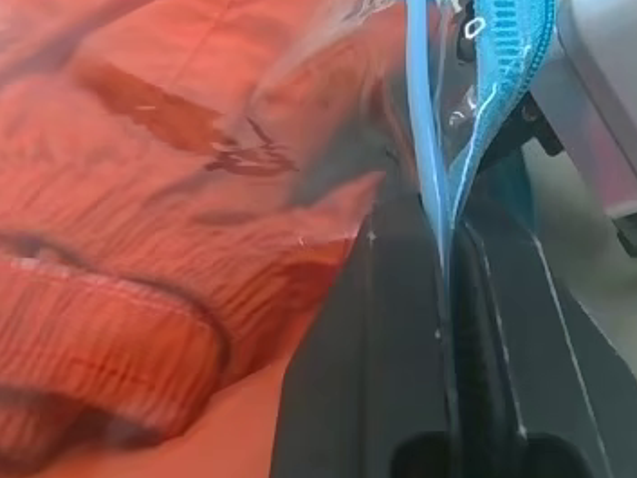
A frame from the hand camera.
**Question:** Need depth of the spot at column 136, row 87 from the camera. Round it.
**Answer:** That's 8 in.

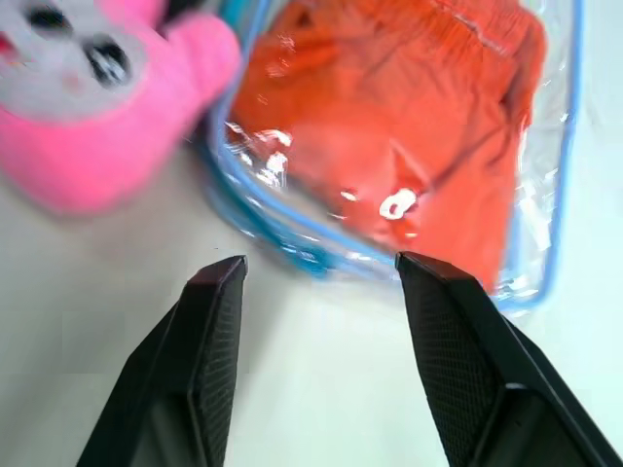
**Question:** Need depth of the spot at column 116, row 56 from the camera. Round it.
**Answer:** That's 5 in.

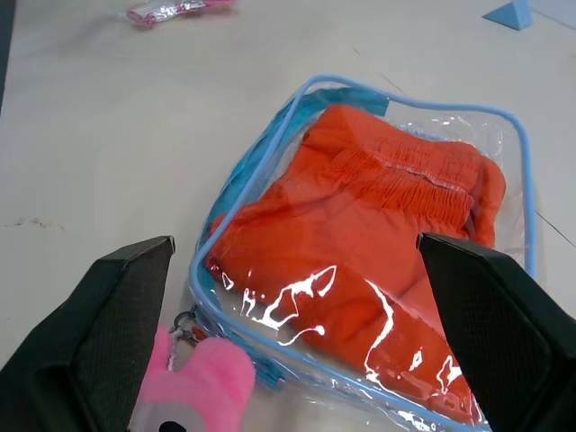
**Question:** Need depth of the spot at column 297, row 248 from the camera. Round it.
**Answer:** That's 8 in.

